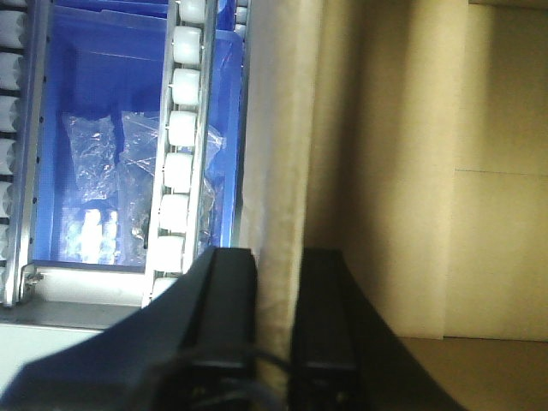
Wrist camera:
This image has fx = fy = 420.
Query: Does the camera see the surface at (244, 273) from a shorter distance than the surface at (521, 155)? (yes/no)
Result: Yes.
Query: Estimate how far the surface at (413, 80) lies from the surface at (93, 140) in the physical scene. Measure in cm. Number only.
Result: 70
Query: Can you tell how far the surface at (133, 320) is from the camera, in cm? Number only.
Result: 8
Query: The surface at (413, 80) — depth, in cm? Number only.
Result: 33
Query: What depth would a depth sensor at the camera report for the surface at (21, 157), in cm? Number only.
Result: 37
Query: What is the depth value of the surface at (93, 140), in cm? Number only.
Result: 85
